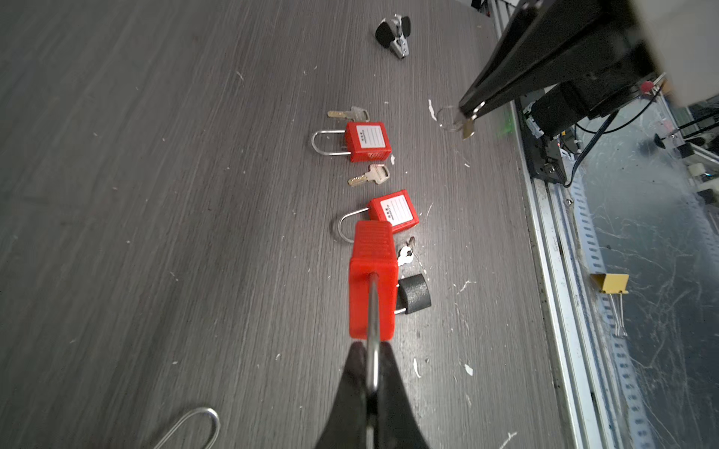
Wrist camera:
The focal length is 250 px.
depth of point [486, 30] 49.3 centimeters.
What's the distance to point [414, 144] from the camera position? 33.1 centimeters.
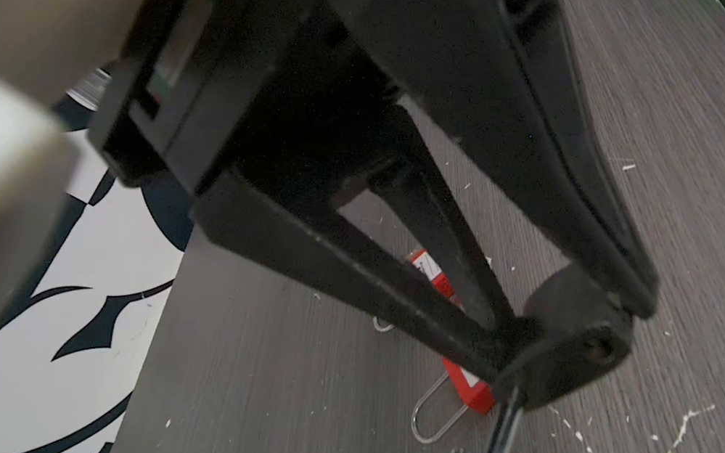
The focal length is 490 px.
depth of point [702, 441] 19.7 centimeters.
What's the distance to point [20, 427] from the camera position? 60.0 centimeters.
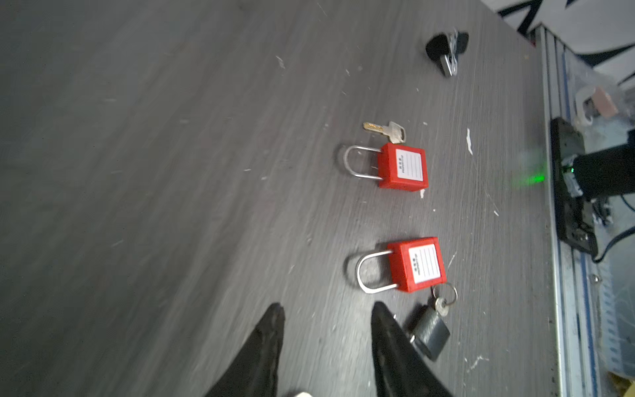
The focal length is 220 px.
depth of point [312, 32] 24.1 centimeters.
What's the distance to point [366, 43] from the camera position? 26.6 centimeters.
